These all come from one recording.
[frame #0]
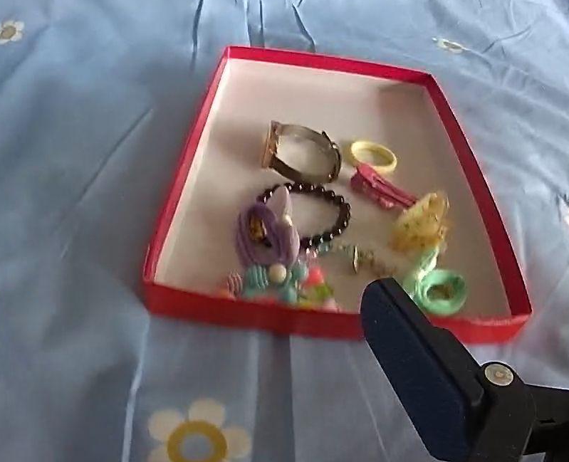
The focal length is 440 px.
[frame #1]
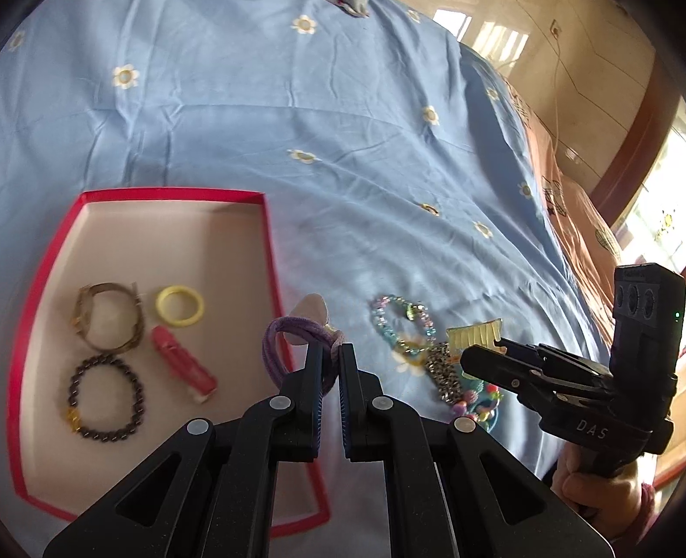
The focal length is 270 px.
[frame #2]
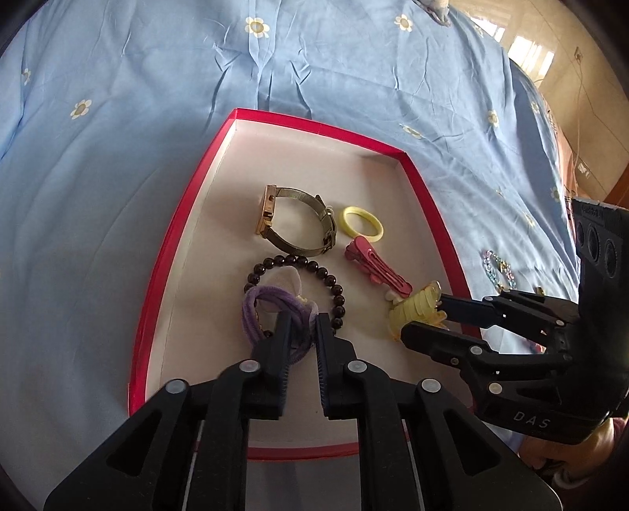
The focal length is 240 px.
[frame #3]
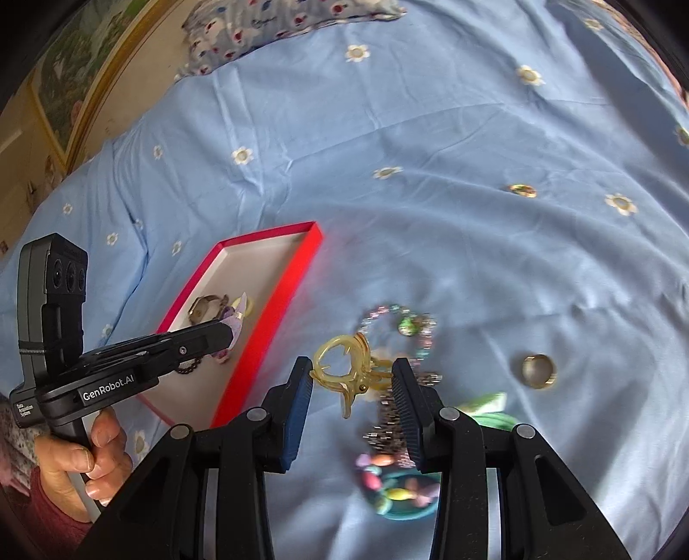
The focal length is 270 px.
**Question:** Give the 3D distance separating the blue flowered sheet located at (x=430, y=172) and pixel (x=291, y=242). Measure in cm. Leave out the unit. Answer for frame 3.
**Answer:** 22.1

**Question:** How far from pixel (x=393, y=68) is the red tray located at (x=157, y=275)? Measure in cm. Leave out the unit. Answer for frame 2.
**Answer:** 52.9

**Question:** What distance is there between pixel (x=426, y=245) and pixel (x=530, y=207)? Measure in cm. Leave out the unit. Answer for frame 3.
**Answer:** 11.7

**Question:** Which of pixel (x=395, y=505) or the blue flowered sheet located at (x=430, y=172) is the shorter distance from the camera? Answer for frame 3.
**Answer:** pixel (x=395, y=505)

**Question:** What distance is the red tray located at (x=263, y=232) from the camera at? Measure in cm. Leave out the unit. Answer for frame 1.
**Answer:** 24.0

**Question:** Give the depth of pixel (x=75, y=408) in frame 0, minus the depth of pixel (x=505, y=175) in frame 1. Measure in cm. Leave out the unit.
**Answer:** -38.4

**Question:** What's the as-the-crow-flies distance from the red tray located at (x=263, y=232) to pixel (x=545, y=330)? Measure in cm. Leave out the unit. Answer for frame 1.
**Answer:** 40.8

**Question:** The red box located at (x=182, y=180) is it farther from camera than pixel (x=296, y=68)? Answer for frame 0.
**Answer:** no

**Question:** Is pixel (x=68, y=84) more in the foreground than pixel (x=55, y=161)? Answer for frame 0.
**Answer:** no

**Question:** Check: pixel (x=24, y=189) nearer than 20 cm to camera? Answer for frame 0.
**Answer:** no

